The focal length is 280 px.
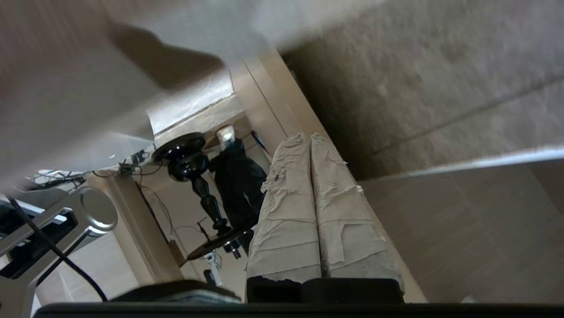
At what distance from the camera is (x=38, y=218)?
53.0 cm

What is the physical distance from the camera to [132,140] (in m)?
0.621

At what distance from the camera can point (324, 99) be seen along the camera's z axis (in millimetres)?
664

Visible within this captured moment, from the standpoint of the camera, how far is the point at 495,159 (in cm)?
31.3

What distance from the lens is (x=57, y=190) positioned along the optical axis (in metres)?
0.590
